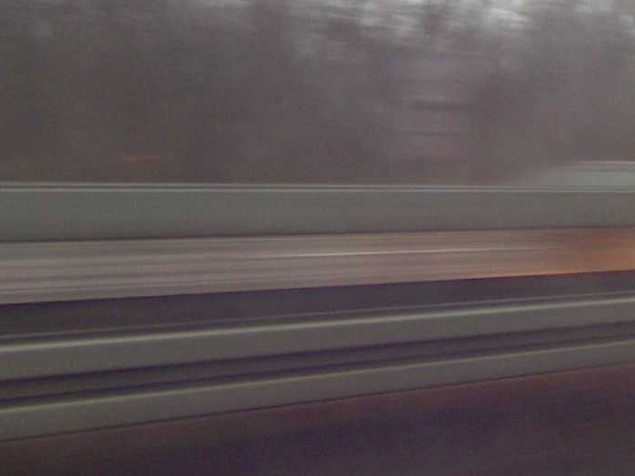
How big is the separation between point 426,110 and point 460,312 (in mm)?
17490

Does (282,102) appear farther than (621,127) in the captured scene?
No

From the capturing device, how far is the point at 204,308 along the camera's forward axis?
3845 mm

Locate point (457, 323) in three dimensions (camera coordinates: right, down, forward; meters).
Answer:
(0.62, 0.36, 3.94)

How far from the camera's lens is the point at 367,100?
32888mm

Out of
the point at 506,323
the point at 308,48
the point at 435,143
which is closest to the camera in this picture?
the point at 506,323

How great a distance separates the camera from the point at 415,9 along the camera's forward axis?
1245 inches

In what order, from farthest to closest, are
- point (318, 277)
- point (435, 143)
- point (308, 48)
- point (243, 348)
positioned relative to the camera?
point (308, 48) > point (435, 143) > point (318, 277) > point (243, 348)

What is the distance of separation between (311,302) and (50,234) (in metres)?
1.12

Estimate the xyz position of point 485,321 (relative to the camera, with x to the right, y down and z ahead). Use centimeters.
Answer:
(75, 36, 397)

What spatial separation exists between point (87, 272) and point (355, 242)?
3.90ft

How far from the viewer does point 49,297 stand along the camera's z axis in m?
3.37

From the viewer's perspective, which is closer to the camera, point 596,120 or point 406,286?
point 406,286

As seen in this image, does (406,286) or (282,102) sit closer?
(406,286)

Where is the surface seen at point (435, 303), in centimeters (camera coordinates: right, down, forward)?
(55, 29, 412)

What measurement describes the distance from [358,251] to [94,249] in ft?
4.63

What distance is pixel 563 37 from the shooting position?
151 feet

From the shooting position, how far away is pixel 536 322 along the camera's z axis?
4061mm

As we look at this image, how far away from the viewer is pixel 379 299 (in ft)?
14.5

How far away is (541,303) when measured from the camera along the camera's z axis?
163 inches

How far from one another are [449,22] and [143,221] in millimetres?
29375

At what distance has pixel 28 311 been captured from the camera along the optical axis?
330 centimetres

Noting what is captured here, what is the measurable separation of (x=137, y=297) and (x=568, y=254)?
2.36 m
